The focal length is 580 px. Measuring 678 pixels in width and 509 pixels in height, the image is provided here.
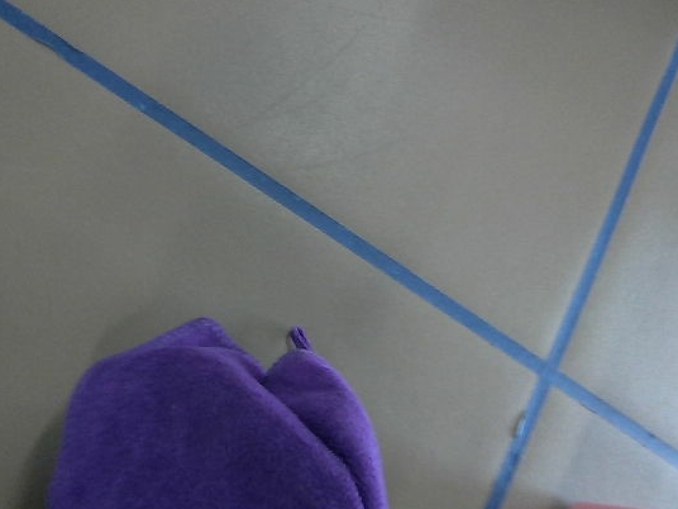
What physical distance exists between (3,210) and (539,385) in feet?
1.02

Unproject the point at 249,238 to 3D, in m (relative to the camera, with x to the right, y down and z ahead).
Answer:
(-0.048, -0.009, 0.315)

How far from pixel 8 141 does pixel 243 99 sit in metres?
0.12

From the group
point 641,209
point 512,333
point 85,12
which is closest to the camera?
point 85,12

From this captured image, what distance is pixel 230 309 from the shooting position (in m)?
0.30

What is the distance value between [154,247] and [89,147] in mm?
61

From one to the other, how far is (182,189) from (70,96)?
0.07 m

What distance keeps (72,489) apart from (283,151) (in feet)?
0.65

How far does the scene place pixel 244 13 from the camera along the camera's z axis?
13.37 inches

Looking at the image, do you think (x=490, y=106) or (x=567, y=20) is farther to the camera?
(x=567, y=20)

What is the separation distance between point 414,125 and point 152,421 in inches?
9.09

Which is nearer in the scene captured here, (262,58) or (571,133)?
(262,58)

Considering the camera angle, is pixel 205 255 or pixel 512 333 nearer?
pixel 205 255

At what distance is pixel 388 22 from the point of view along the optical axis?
0.37m

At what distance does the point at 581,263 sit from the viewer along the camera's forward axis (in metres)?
0.39

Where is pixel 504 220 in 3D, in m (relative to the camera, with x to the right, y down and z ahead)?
(0.104, -0.021, 0.373)

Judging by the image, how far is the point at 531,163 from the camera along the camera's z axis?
0.39m

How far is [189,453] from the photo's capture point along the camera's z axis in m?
0.22

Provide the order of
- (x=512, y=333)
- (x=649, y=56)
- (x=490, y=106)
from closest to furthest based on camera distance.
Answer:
(x=512, y=333) → (x=490, y=106) → (x=649, y=56)

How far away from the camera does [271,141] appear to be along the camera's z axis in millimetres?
330

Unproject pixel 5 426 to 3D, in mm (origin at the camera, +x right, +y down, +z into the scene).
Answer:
(-148, 76, 254)

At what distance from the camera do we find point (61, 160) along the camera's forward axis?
0.29 metres

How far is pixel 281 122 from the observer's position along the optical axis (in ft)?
1.10
